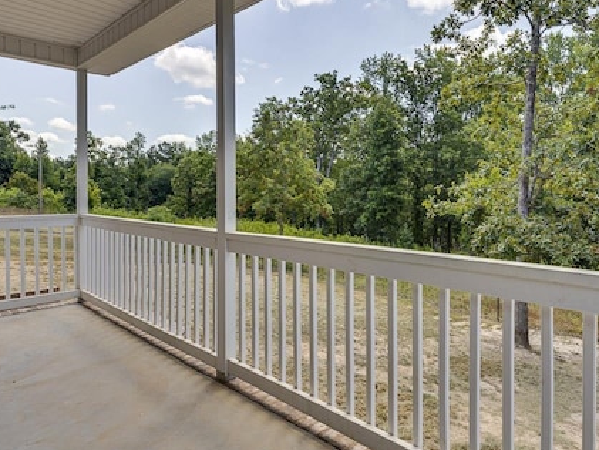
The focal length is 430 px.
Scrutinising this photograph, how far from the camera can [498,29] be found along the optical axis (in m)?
1.95

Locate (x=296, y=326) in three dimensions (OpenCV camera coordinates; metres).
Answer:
(-0.01, 0.55, 2.39)

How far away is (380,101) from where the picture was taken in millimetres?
2362

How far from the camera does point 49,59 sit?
4.22 metres

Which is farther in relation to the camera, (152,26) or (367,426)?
(152,26)

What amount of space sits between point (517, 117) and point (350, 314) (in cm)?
117

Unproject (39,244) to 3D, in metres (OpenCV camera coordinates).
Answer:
(-2.59, 0.18, 4.38)

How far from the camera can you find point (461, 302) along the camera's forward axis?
2.07 m

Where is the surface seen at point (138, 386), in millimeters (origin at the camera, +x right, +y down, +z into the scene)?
(-974, 975, 2706)

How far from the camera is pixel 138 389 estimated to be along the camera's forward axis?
267cm

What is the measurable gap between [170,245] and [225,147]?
1.05 meters

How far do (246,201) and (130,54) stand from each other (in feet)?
7.03

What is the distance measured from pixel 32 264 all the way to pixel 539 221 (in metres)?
5.08

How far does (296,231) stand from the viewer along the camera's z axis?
2.77 meters

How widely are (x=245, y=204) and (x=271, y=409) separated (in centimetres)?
131

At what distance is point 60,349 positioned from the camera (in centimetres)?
331

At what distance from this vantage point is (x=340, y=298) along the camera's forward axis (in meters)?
3.52

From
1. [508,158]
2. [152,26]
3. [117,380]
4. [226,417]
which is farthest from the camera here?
[152,26]

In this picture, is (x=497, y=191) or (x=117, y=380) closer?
(x=497, y=191)

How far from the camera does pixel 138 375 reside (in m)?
2.87

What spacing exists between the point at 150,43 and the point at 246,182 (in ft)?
5.62

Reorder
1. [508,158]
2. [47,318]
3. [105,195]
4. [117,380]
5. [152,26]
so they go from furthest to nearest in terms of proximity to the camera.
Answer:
1. [105,195]
2. [47,318]
3. [152,26]
4. [117,380]
5. [508,158]

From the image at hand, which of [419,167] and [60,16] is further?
[60,16]
